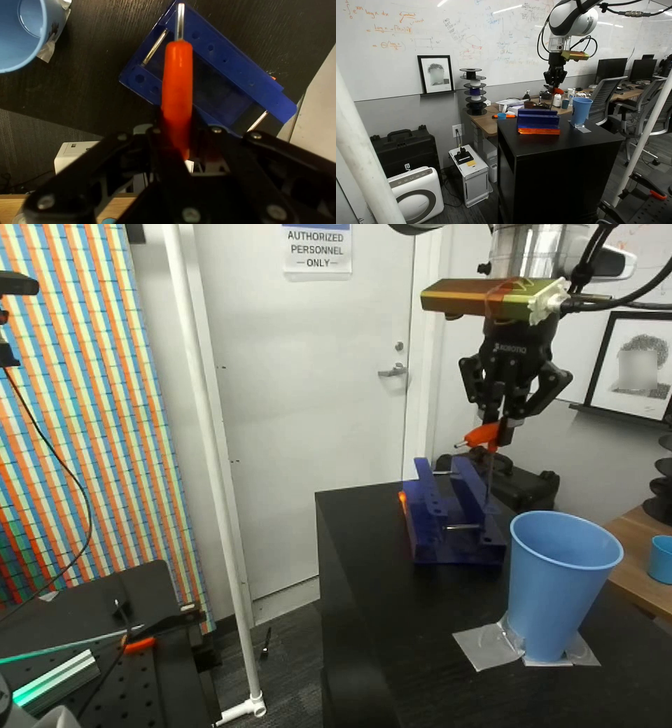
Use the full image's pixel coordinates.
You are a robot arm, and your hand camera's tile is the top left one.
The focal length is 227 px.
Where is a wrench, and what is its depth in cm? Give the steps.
Location: (178, 74)
Edge pixels: (162, 81), (193, 82)
Span in the image = sqrt((193 - 162)^2 + (82 - 81)^2) = 31 px
Actual span ≈ 2.1 cm
Depth = focal length * actual span / span in the image = 227 * 2.1 / 31 = 15.4 cm
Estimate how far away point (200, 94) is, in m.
0.342
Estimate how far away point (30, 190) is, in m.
1.566
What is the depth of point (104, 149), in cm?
11.2
